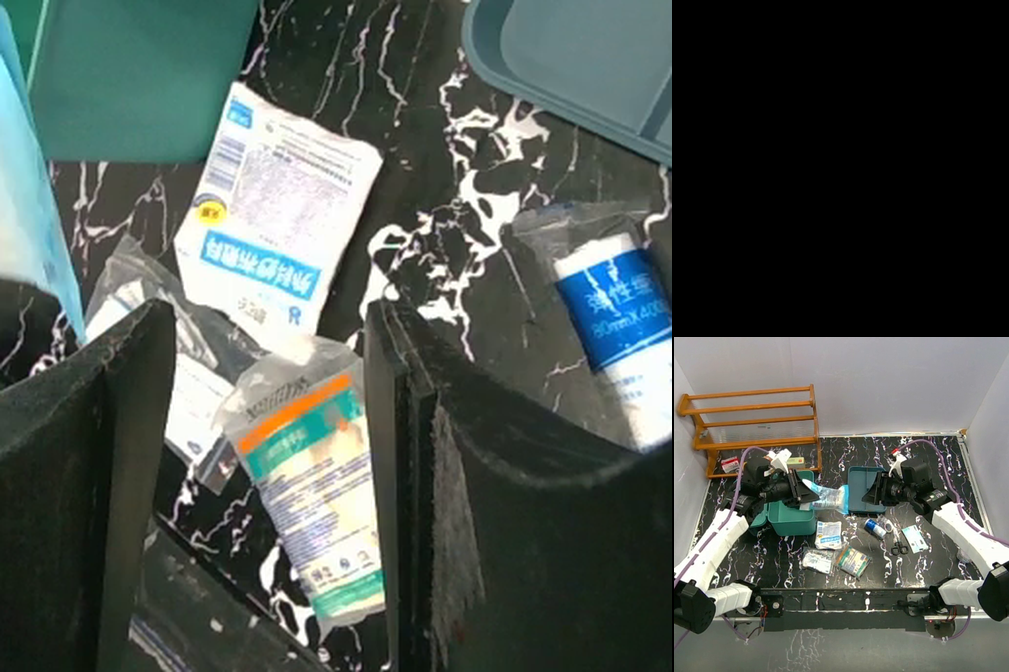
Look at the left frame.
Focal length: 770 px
The straight-line distance between the gripper tips and the blue-labelled roll seen at (619, 317) is 161 millimetres.
